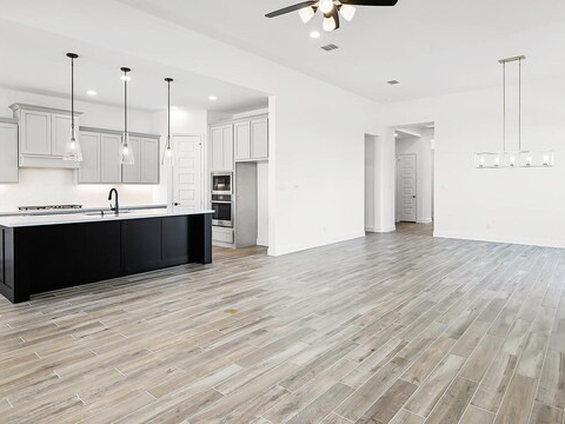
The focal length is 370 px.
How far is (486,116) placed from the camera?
810 centimetres

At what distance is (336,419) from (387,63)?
6.14m

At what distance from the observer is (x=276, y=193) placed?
6792mm

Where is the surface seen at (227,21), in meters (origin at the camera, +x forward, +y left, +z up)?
(5.00, 0.72, 2.53)

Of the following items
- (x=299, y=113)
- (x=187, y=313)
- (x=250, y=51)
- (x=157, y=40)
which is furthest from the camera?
(x=299, y=113)

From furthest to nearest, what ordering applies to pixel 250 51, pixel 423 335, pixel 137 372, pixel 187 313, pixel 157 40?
pixel 250 51 > pixel 157 40 > pixel 187 313 > pixel 423 335 > pixel 137 372

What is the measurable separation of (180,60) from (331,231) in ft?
15.3

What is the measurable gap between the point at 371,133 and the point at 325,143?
2.11 m

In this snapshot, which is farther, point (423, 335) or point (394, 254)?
point (394, 254)

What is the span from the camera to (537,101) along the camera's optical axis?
7.38 meters

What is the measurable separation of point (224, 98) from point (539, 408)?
6709mm

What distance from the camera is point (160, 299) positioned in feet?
13.9

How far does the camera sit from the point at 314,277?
516 centimetres

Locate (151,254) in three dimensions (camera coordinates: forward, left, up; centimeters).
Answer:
(557, 192, -63)

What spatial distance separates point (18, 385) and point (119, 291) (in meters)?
2.18

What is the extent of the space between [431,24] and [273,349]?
4.62 metres

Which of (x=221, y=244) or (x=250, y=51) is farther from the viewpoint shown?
(x=221, y=244)

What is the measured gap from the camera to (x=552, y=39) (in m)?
5.40

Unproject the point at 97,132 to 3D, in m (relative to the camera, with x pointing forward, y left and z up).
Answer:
(7.86, 3.81, 1.64)

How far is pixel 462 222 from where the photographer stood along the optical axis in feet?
28.3

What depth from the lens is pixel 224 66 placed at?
5.82 m

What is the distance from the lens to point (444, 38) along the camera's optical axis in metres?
5.41

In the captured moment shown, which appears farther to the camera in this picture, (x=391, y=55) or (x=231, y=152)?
(x=231, y=152)
